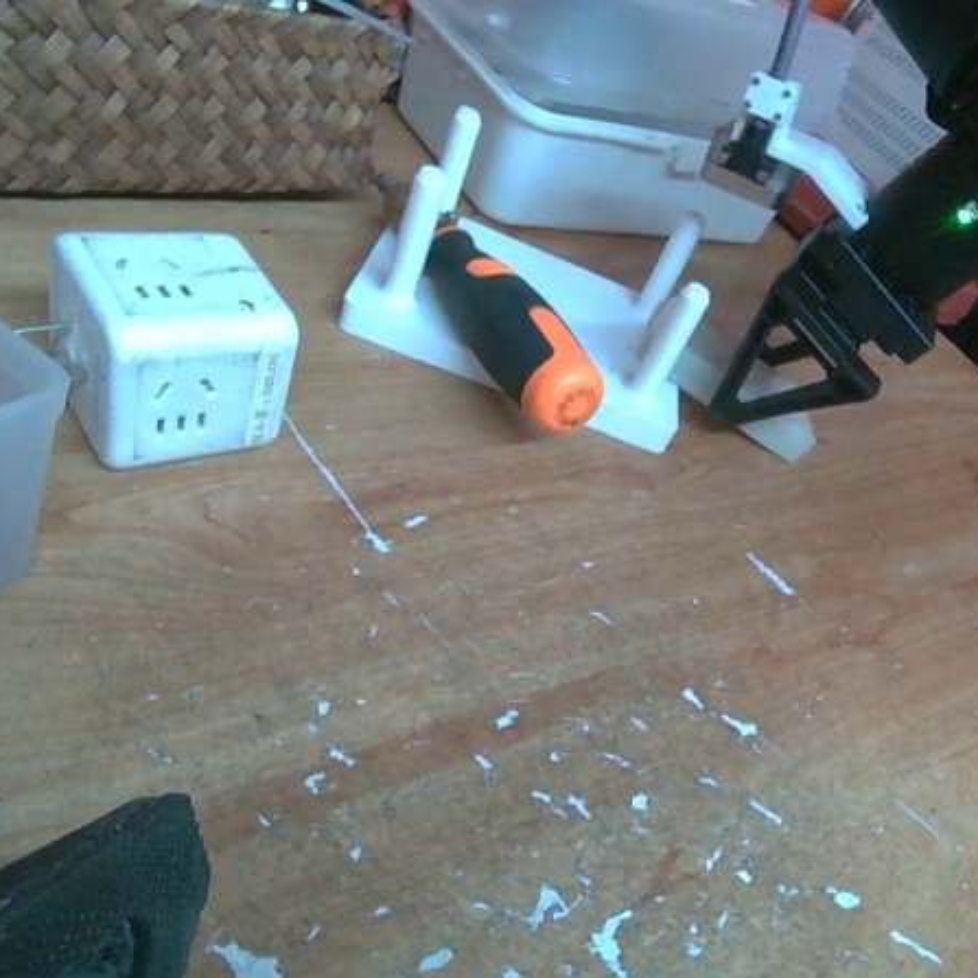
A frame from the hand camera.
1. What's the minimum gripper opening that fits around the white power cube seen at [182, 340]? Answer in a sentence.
I'd estimate 7.1 cm.
